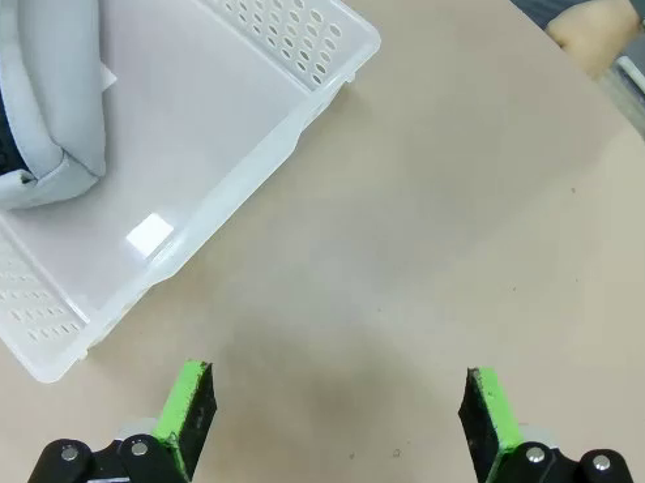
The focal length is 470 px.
- Which lies at the greater depth: the spot at pixel (107, 296) or the spot at pixel (146, 474)?
- The spot at pixel (107, 296).
- Depth of the spot at pixel (573, 141) from the viewer?
- 0.301 metres.
- Depth of the spot at pixel (131, 179) from the viewer?
- 0.253 metres.
- Is the spot at pixel (99, 475) nearer the camera than the spot at pixel (394, 131), or is it the reverse?
- The spot at pixel (99, 475).
- Need depth of the spot at pixel (308, 266) from the camera.
- 0.260 metres.
- The spot at pixel (99, 475) to the spot at pixel (131, 179), how far?
- 0.199 metres.
- how far away is the spot at pixel (394, 131) from the spot at pixel (308, 266)
- 0.098 metres.
